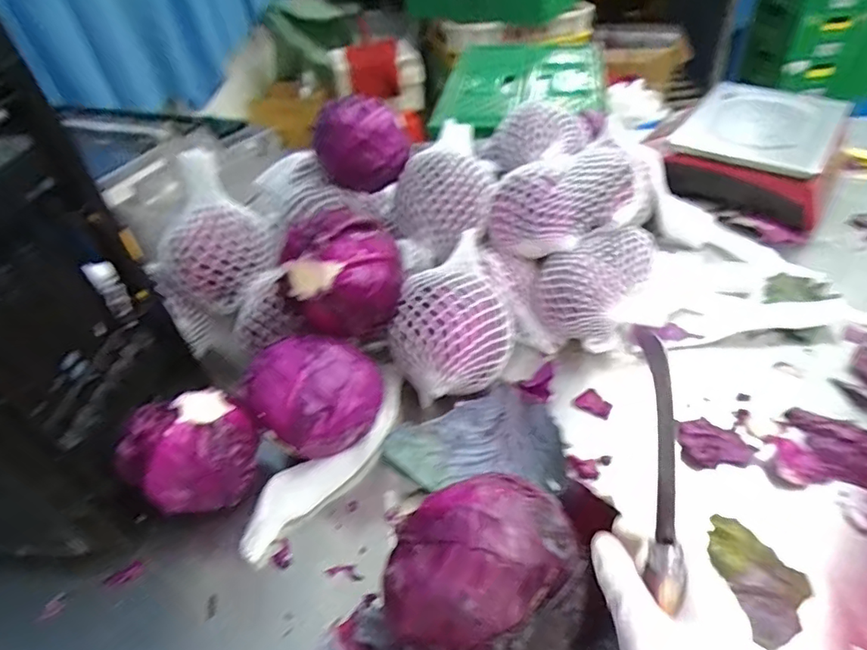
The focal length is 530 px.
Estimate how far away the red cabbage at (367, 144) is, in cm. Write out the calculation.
Edge pixels: (312, 144), (411, 144)
Actual span ≈ 12.4 cm
Span in pixels = 411 - 312 = 99 px
Distance from the camera = focal length × actual span / span in pixels = 530 × 12.4 / 99 = 66.4 cm
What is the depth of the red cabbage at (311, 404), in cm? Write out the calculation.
Edge pixels: (239, 393), (383, 393)
Actual span ≈ 14.5 cm
Span in pixels = 383 - 239 = 144 px
Distance from the camera = focal length × actual span / span in pixels = 530 × 14.5 / 144 = 53.4 cm
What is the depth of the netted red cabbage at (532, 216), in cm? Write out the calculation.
Edge pixels: (535, 161), (534, 260)
Actual span ≈ 12.0 cm
Span in pixels = √((535 - 534)² + (260 - 161)²) = 99 px
Distance from the camera = focal length × actual span / span in pixels = 530 × 12.0 / 99 = 64.2 cm
